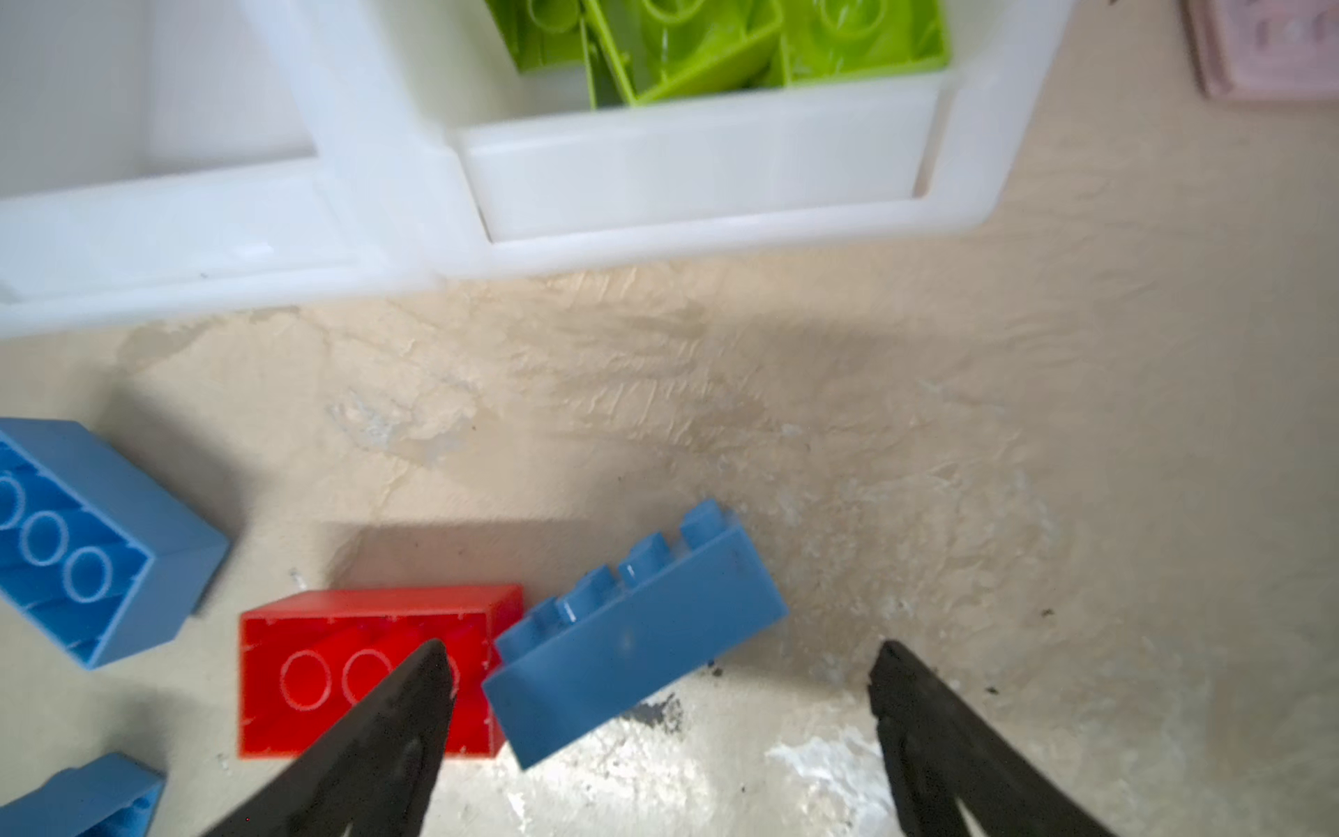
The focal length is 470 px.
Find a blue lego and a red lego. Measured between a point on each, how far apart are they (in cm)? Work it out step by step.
Blue lego: pixel (611, 640), depth ≈ 9.7 cm
Red lego: pixel (323, 643), depth ≈ 11.3 cm
Offset in the image plane ≈ 7.2 cm
Depth offset = 11.3 − 9.7 = 1.6 cm
Straight-line distance = √(offset in the image plane² + depth offset²) = √(7.2² + 1.6²) = 7.4 cm
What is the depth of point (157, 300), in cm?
11.1
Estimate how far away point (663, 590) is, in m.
0.096
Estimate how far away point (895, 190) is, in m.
0.094
